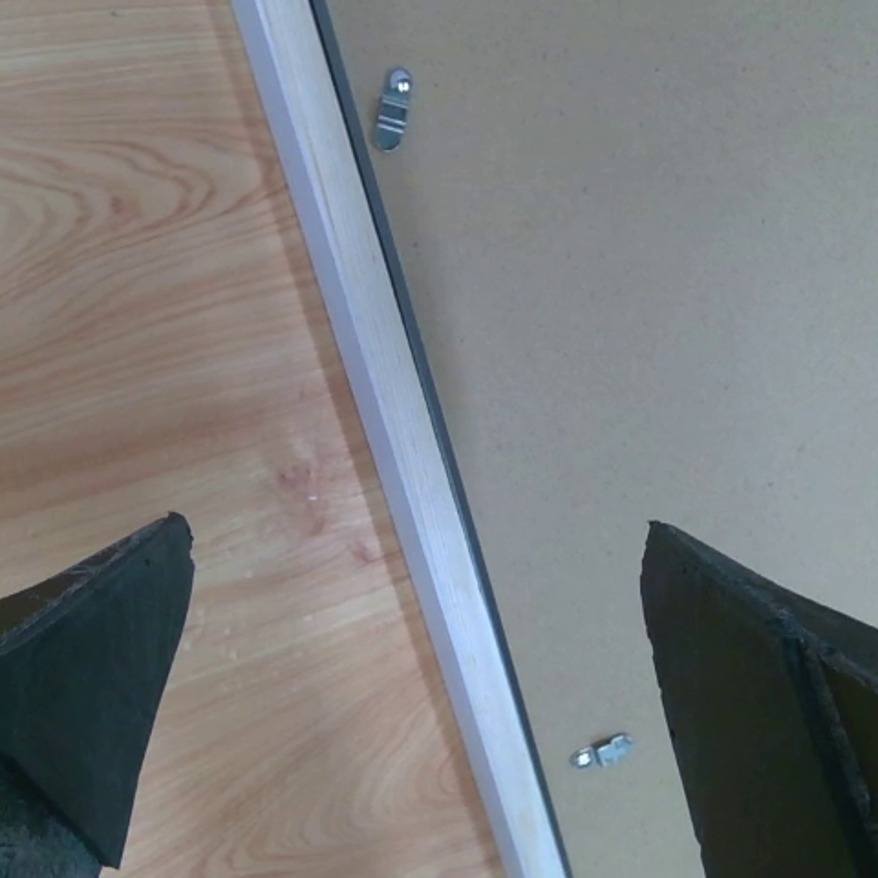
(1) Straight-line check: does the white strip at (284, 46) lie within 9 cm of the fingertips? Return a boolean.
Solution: false
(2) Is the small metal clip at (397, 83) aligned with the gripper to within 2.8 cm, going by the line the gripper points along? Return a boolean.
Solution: true
